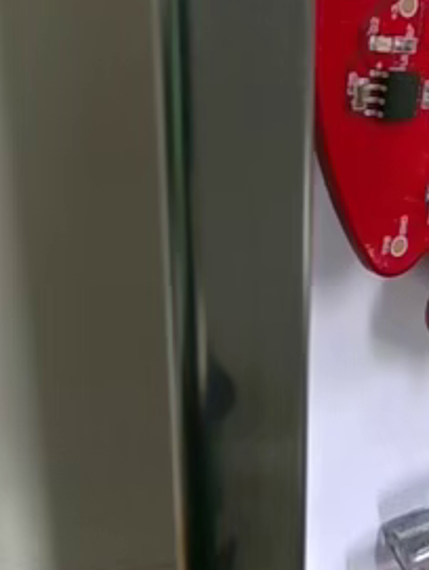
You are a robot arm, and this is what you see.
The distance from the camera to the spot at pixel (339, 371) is 13.5 cm.
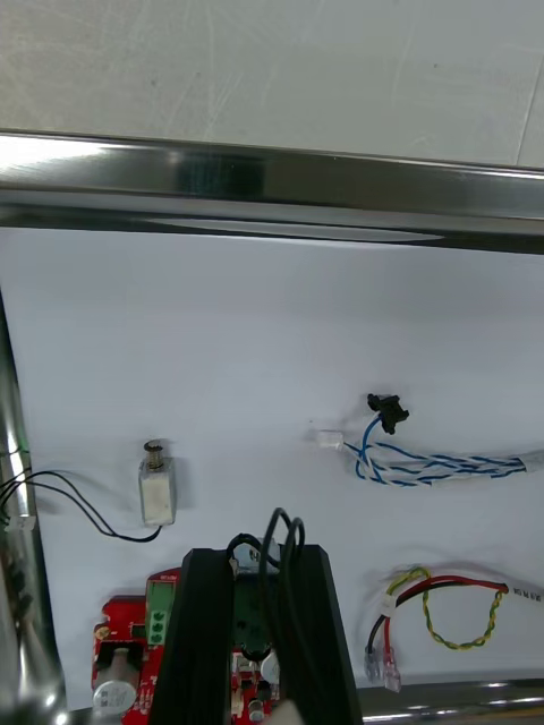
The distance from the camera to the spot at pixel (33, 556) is 16.4 cm.
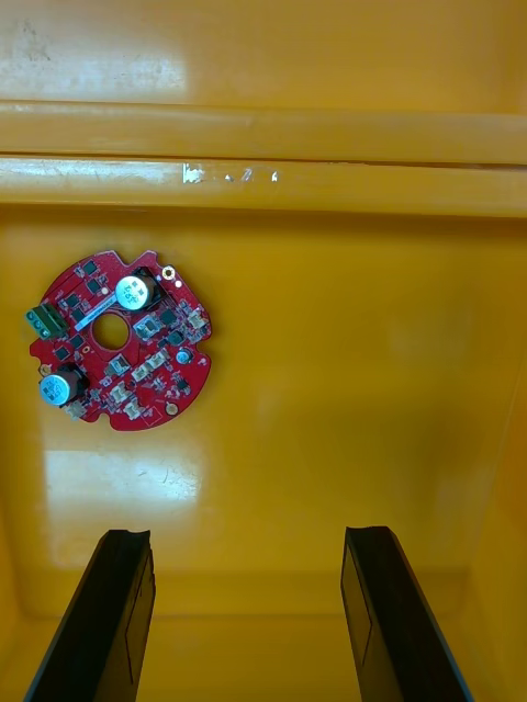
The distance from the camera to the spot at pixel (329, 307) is 22.1 cm.
